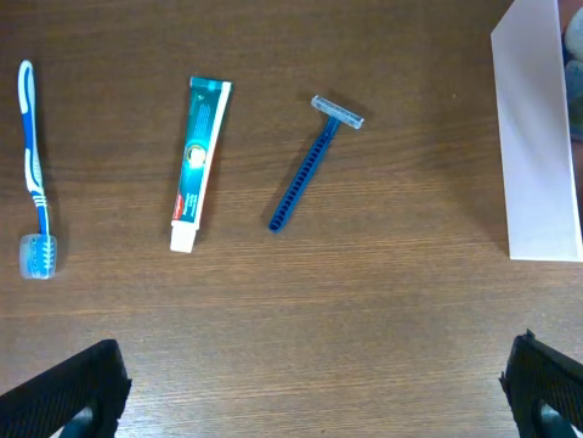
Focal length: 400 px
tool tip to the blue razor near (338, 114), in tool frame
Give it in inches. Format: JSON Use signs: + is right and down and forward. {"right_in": 0.6, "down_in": -0.3, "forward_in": 9.9}
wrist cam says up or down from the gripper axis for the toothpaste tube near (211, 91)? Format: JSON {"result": "up"}
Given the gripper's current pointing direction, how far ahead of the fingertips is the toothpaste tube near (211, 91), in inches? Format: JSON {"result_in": 10.7}
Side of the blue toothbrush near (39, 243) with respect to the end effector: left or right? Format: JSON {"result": "left"}
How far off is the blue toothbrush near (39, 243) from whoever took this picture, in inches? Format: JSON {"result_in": 12.5}
